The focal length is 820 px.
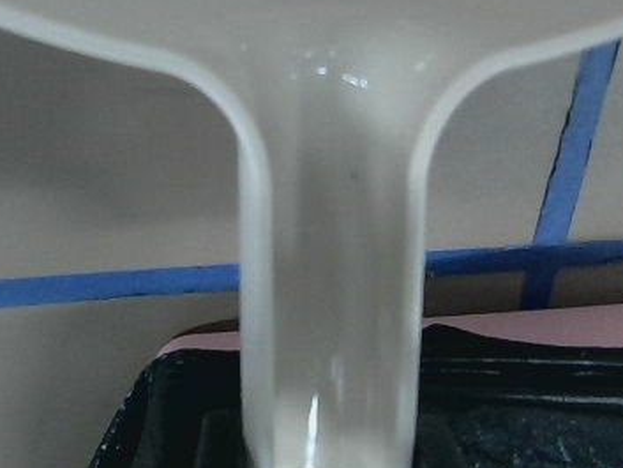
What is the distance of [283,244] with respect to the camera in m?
0.14

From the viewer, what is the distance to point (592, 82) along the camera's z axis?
0.22m

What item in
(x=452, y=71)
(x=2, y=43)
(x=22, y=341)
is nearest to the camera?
(x=452, y=71)

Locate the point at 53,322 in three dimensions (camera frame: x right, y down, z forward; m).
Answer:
(-0.073, 0.025, 0.227)

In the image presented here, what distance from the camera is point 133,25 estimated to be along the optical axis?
0.13 meters

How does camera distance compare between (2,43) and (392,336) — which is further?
(2,43)

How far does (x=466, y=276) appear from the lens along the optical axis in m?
0.25

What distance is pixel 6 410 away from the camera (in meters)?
0.24

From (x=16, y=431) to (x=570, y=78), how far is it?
0.19 metres

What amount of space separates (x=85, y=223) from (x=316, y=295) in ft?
0.30

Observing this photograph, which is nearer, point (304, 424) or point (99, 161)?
point (304, 424)

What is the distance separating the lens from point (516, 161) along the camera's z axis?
231 mm

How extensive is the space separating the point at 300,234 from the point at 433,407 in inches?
2.90

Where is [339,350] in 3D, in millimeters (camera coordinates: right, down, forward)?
(5, 21, 150)

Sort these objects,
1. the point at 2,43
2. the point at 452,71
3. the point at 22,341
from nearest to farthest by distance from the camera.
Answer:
the point at 452,71
the point at 2,43
the point at 22,341

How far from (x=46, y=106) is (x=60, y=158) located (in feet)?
0.04

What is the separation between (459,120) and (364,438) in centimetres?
10.4

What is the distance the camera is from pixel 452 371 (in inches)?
8.19

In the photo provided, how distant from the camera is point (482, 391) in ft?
0.66

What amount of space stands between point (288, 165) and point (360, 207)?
15 millimetres

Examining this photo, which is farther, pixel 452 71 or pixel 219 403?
pixel 219 403

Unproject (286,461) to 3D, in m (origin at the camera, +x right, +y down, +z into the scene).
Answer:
(-0.005, 0.042, 0.149)

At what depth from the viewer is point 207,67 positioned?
5.04 inches
